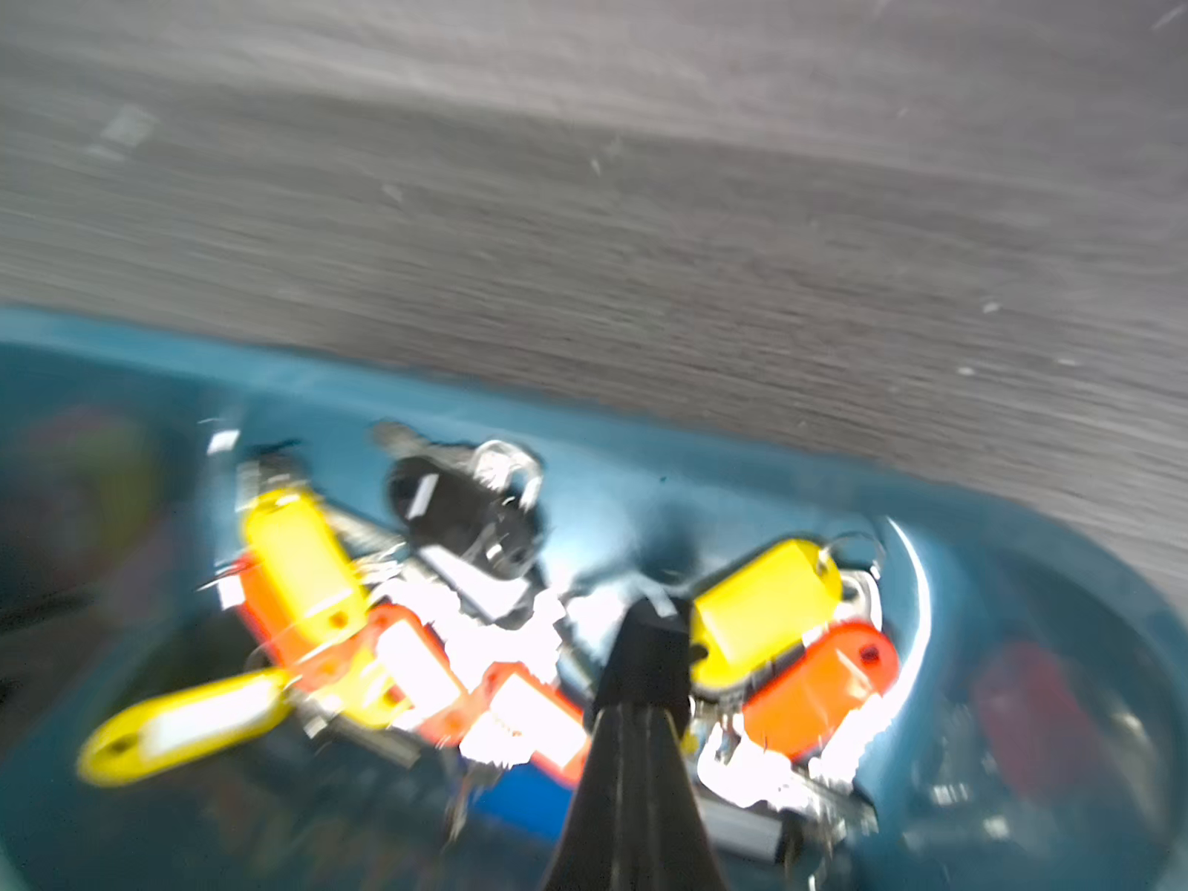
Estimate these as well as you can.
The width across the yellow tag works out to 2.5 centimetres.
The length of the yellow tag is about 4.1 centimetres.
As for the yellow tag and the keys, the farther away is the keys.
